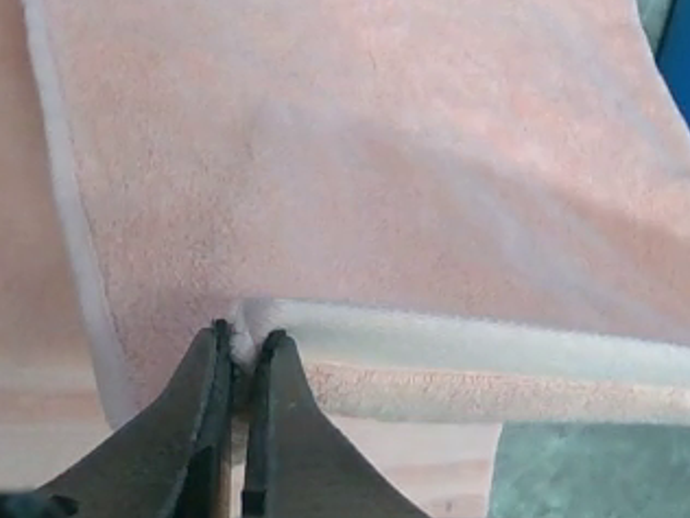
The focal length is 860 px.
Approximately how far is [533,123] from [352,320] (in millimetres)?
281

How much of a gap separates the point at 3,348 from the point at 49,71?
0.110 metres

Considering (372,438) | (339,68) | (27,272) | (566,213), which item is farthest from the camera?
(372,438)

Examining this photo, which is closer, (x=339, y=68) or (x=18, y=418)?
(x=18, y=418)

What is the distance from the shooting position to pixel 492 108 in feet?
1.324

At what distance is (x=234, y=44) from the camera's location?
338 millimetres

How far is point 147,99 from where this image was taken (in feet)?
1.006

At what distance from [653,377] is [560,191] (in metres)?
0.165

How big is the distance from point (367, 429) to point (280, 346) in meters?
0.326

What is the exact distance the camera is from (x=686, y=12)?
1.856 ft

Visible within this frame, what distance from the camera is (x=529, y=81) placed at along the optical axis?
423mm

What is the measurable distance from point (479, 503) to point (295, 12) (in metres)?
0.312

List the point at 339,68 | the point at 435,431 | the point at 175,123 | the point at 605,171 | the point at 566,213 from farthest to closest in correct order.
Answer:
the point at 435,431
the point at 605,171
the point at 566,213
the point at 339,68
the point at 175,123

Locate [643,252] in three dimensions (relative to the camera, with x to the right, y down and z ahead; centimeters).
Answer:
(13.5, -0.3, 39.9)

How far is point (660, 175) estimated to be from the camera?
432 millimetres

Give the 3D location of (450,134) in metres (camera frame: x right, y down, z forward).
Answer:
(0.046, -0.055, 0.383)

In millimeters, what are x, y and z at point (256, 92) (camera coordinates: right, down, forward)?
(-35, -65, 334)

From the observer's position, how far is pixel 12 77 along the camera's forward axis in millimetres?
316

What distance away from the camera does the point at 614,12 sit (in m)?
0.480

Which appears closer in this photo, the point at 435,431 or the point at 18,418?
the point at 18,418

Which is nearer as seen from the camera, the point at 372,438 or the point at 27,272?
the point at 27,272

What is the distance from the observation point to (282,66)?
0.347 meters

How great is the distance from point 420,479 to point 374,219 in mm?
207
